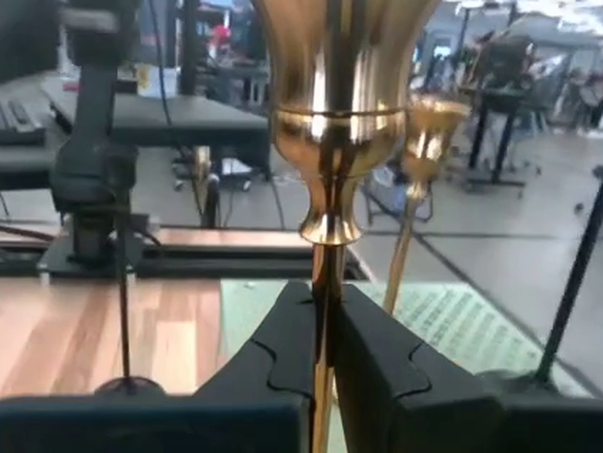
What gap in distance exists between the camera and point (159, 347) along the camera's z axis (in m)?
0.488

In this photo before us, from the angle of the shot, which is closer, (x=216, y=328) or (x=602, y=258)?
(x=216, y=328)

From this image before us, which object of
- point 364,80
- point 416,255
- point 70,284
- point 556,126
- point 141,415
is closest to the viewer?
point 141,415

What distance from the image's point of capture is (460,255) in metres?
3.014

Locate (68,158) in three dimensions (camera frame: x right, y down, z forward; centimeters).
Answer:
(-28.2, -8.2, 54.6)

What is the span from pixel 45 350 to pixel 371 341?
0.483 meters

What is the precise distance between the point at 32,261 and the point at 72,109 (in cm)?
50.7

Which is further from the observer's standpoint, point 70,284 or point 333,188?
point 70,284

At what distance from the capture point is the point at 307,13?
7.8 cm

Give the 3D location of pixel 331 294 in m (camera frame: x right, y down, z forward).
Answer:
(0.006, 0.014, 0.095)

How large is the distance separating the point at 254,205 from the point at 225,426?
11.143 feet

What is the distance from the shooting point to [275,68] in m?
0.087

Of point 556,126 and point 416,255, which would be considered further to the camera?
point 556,126

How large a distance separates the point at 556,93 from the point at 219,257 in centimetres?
511.1

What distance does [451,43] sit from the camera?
4.607 metres

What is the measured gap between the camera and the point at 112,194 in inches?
22.35

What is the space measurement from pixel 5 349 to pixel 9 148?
0.584 metres

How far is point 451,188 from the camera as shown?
4.412 metres

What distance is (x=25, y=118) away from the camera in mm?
1010

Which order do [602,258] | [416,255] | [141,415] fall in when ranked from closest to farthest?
[141,415] → [416,255] → [602,258]

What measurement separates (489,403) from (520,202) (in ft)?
15.342

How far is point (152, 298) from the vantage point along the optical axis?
0.576m

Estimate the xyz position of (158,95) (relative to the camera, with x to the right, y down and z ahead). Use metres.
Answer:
(-0.397, -0.362, 1.264)
